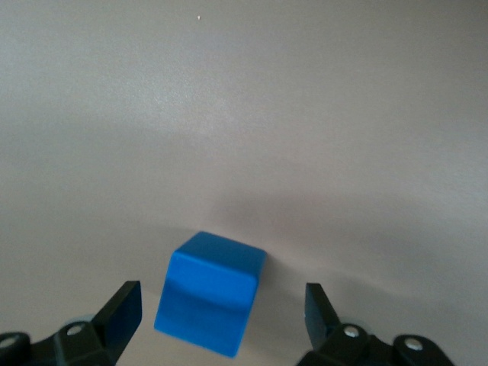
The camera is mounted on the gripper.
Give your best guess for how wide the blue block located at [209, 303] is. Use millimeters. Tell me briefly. Measured across, the blue block located at [209, 303] comes to 48 millimeters.
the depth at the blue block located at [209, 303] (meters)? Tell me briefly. The distance from the camera to the blue block located at [209, 303] is 0.154 meters.
